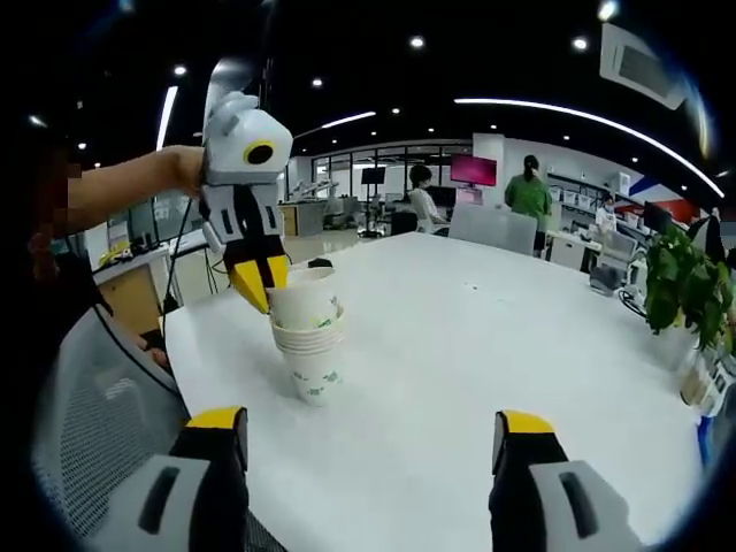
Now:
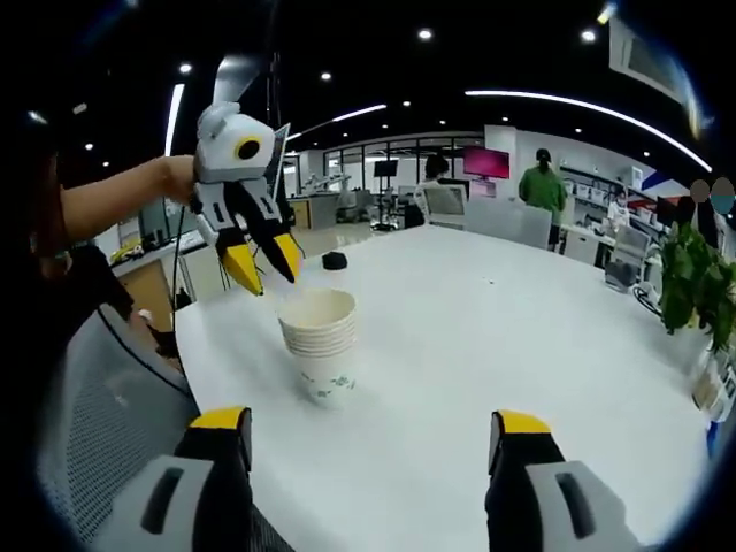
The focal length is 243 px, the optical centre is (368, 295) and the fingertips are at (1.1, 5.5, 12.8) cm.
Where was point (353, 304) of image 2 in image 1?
[342, 306]
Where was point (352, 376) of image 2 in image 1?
[342, 375]
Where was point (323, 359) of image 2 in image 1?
[316, 356]
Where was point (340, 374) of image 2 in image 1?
[333, 370]
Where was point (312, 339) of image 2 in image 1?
[304, 337]
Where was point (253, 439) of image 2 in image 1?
[249, 439]
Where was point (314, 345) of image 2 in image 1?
[307, 343]
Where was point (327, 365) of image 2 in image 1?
[319, 362]
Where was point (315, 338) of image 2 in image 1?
[308, 336]
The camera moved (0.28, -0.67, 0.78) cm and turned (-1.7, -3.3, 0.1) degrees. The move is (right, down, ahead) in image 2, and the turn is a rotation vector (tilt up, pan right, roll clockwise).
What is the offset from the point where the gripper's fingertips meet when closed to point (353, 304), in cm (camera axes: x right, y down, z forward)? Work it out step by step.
In image 1: (342, 306)
Lens distortion: small
With the camera's turn undone = (342, 306) rotated by (1.7, 3.3, -0.1) degrees = (356, 299)
Parallax in y = 299 - 304 = -5 px, too small to triangulate
Estimated depth ≈ 22.2 cm
Right of the camera = (x - centre x) · depth / focal length = (353 - 368) · 22.2 / 243 = -1.4 cm
Down from the camera = (y - centre y) · depth / focal length = (304 - 295) · 22.2 / 243 = 0.8 cm
From the fingertips = (right, down, depth) - fingertips = (-1.4, 0.8, 22.2) - (1.1, 5.5, 12.8) = (-2.5, -4.7, 9.4) cm
Between the fingers? no
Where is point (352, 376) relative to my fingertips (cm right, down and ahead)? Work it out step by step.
In image 1: (342, 375)
Lens distortion: small
With the camera's turn undone = (342, 375) rotated by (1.7, 3.3, -0.1) degrees = (356, 367)
Parallax in y = 367 - 376 = -9 px, too small to triangulate
Estimated depth ≈ 24.0 cm
Right of the camera ≈ -1.7 cm
Down from the camera ≈ 8.3 cm
From the fingertips = (right, down, depth) - fingertips = (-1.7, 8.3, 24.0) - (1.1, 5.5, 12.8) = (-2.8, 2.8, 11.2) cm
Between the fingers? no
